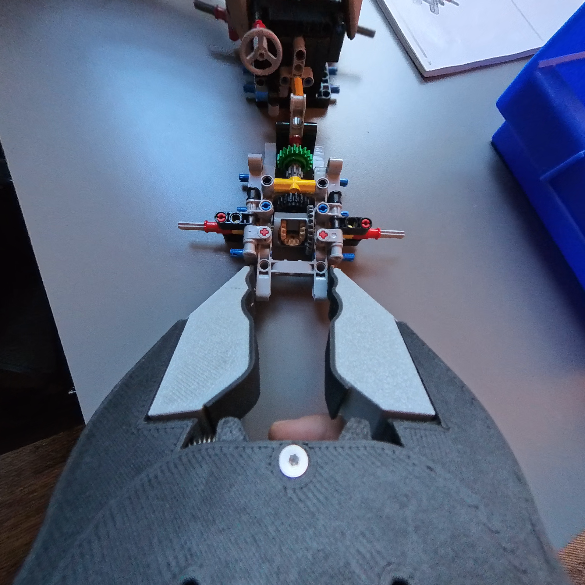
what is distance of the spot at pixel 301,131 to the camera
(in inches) About 5.8 inches.
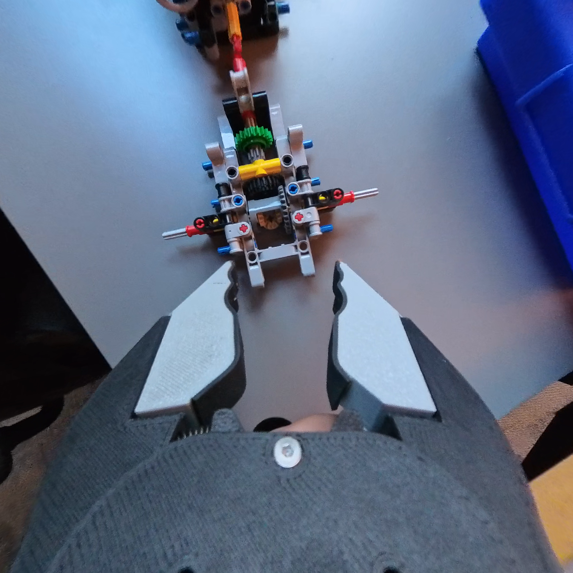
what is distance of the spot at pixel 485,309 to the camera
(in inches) About 6.7 inches.
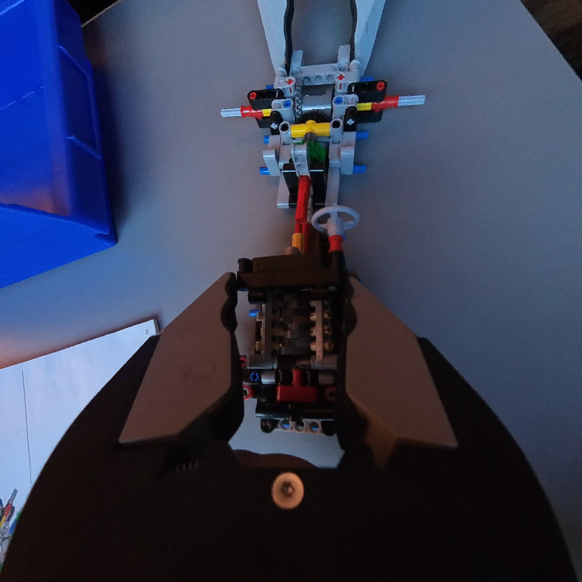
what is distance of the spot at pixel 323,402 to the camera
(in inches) About 5.3 inches.
